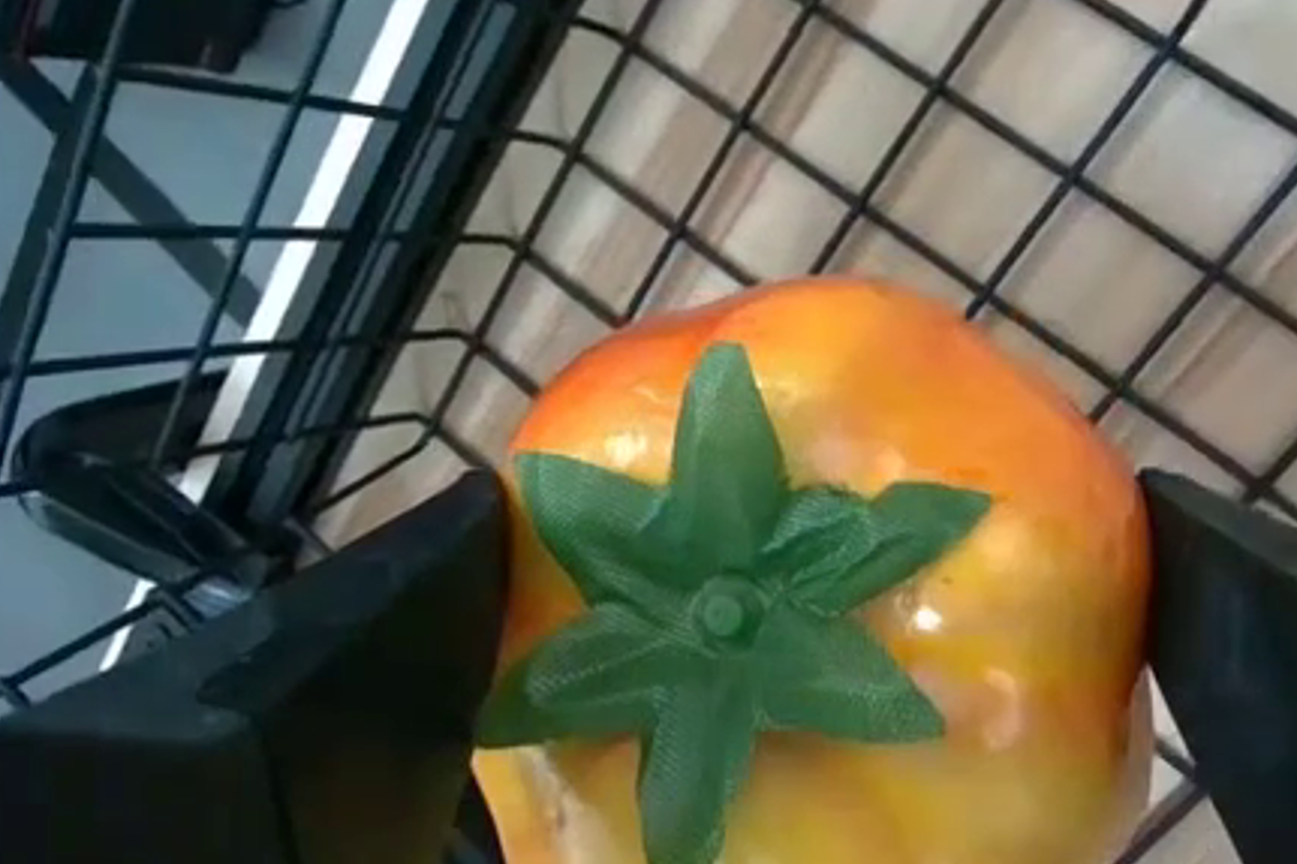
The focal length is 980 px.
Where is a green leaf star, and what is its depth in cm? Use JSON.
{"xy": [820, 546], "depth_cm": 8.7}
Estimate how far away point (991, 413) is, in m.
0.10
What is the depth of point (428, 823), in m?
0.09
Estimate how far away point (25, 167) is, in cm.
152.3
